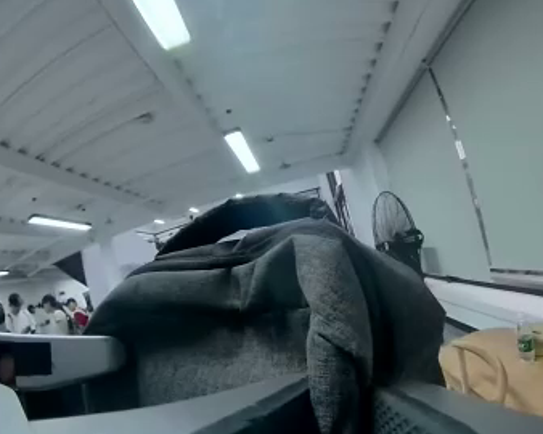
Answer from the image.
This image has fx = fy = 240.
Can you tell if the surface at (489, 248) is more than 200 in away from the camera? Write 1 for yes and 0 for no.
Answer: 0
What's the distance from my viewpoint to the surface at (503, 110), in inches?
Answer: 51.2 in
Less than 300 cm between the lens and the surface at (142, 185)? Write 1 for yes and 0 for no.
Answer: 0
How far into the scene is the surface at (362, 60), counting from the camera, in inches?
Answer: 103.3 in
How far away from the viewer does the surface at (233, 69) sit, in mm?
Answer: 2579 mm
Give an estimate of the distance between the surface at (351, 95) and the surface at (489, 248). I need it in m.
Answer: 2.789 m
